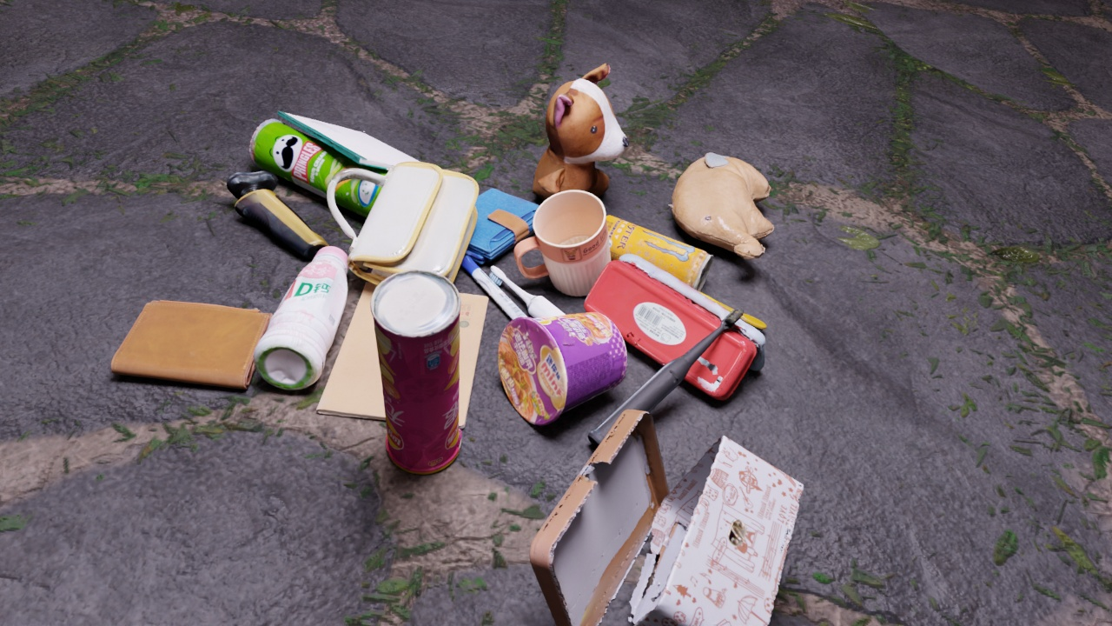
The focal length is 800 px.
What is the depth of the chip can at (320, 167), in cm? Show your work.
Edges: (250, 136), (375, 199)
Real size across the line of sight ≈ 18.5 cm
Size in pixels = √((375 − 250)² + (199 − 136)²) = 140 px
Distance = focal length × real size / size in pixels = 800 × 18.5 / 140 = 105.7 cm
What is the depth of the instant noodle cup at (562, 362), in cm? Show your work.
Edges: (497, 366), (626, 366)
Real size across the line of sight ≈ 13.2 cm
Size in pixels = 626 − 497 = 129 px
Distance = focal length × real size / size in pixels = 800 × 13.2 / 129 = 81.9 cm
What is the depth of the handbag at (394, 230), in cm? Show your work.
Edges: (331, 213), (477, 214)
Real size across the line of sight ≈ 17.2 cm
Size in pixels = √((477 − 331)² + (214 − 213)²) = 146 px
Distance = focal length × real size / size in pixels = 800 × 17.2 / 146 = 94.2 cm
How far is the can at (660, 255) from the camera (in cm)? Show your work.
Edges: (608, 233), (708, 269)
Real size across the line of sight ≈ 13.4 cm
Size in pixels = √((708 − 608)² + (269 − 233)²) = 106 px
Distance = focal length × real size / size in pixels = 800 × 13.4 / 106 = 101.1 cm
